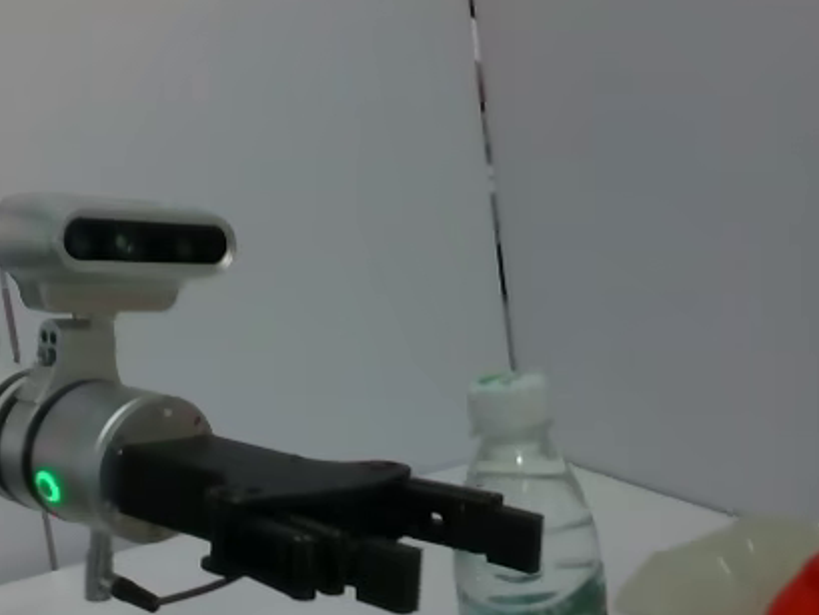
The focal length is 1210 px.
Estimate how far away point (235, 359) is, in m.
0.970
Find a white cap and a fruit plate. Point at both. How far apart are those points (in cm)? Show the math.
White cap: at (505, 401), depth ≈ 47.1 cm
Fruit plate: at (697, 597), depth ≈ 59.3 cm
Offset across the image ≈ 14.8 cm
Depth offset = 59.3 - 47.1 = 12.2 cm
Total distance = sqrt(offset across the image^2 + depth offset^2) = sqrt(14.8^2 + 12.2^2) = 19.2 cm
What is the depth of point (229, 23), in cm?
93.3
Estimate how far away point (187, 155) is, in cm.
93.5
